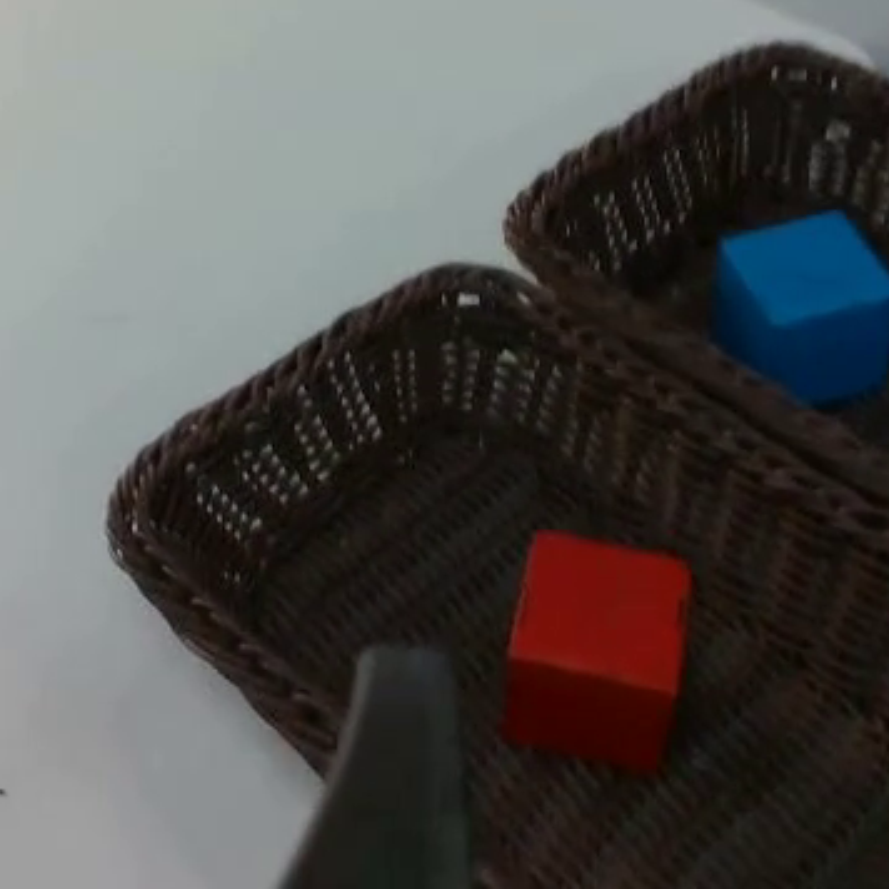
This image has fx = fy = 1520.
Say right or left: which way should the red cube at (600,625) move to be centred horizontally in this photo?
left
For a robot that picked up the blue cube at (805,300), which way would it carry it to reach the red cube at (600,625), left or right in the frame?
left
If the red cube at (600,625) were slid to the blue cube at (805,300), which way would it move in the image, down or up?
up
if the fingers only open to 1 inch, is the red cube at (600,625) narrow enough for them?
No.
